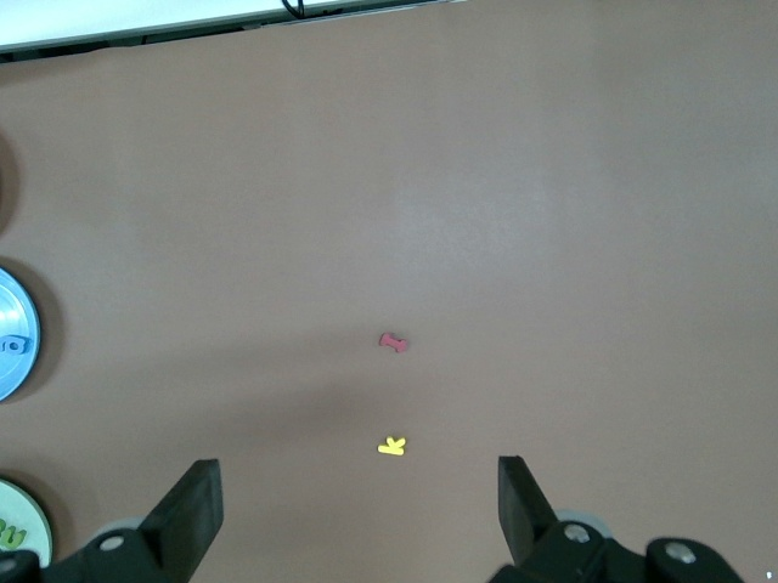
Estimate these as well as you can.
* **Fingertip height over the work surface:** 44.5 cm.
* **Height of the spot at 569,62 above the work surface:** 0.0 cm.
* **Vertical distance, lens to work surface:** 60.6 cm.
